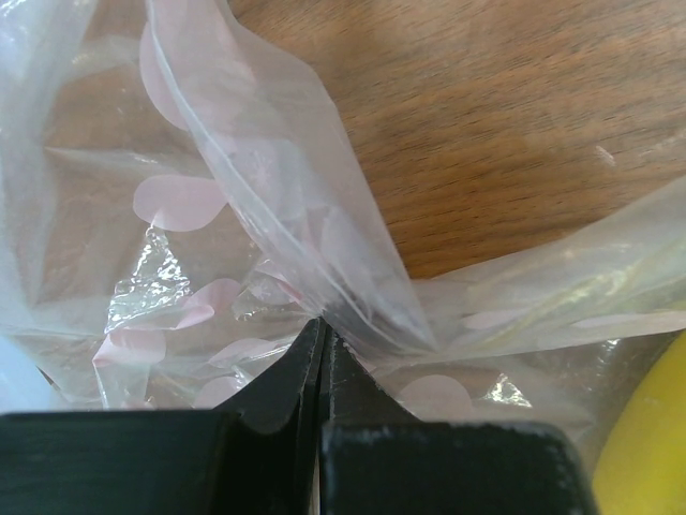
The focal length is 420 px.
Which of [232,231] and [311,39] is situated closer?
[311,39]

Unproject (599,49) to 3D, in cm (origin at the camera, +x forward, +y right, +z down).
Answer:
(8.8, 5.3, -4.5)

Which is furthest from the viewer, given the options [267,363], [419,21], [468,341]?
[267,363]

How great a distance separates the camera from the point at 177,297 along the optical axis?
0.165 metres

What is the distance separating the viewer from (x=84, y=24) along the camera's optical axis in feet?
0.417

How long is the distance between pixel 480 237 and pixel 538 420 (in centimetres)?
6.4

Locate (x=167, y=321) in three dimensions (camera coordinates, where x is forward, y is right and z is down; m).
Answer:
(0.171, -0.075, 0.025)

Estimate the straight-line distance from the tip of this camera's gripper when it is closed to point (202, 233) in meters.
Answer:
0.056

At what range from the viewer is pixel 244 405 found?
0.254 ft

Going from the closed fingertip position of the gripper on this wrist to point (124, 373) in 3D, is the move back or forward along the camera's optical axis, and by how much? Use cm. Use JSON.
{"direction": "forward", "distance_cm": 4.7}

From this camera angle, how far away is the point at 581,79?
0.092 meters

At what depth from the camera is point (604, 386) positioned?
0.121m

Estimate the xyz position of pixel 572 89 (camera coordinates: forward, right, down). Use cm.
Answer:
(9.3, 5.0, -3.8)

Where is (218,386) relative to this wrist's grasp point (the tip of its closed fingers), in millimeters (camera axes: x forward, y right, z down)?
(26, -47, 28)

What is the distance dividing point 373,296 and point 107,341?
13.3 cm

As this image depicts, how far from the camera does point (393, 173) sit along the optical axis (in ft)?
0.381

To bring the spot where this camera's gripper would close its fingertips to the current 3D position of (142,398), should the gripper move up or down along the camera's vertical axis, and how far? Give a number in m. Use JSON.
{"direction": "down", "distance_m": 0.042}

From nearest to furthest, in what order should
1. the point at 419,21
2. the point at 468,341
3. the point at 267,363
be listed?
the point at 419,21 < the point at 468,341 < the point at 267,363

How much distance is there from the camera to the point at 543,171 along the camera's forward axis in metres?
0.103

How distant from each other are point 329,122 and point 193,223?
0.064 meters

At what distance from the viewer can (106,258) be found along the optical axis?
0.567 ft

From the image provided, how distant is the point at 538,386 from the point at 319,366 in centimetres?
7.1

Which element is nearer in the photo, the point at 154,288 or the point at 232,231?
the point at 232,231

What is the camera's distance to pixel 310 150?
122mm

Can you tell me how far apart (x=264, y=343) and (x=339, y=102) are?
3.58 inches

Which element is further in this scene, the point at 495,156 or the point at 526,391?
the point at 526,391

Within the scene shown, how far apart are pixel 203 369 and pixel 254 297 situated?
0.049 metres
